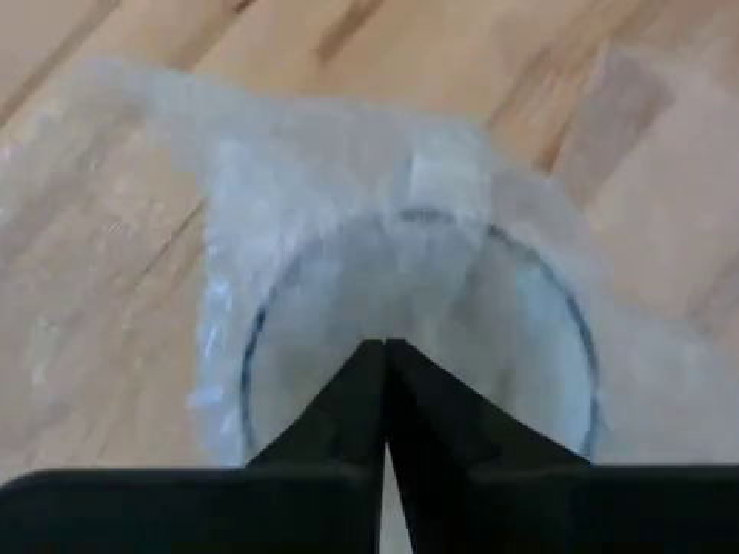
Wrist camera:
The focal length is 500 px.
farther from camera: the spot at (325,490) or the spot at (676,182)?
A. the spot at (676,182) B. the spot at (325,490)
A
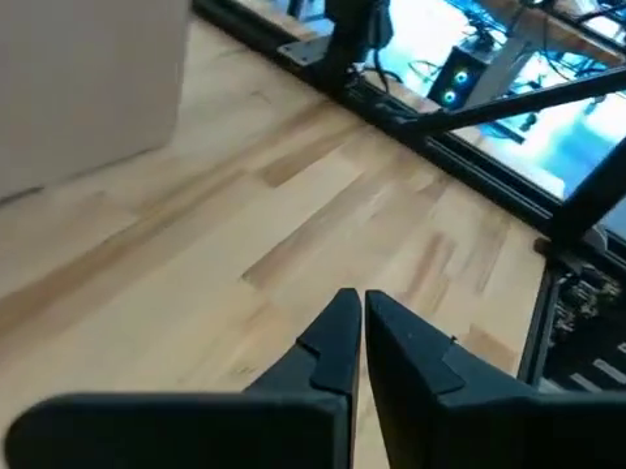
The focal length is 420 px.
farther from camera: the spot at (554,270) or the spot at (467,34)?
A. the spot at (467,34) B. the spot at (554,270)
A
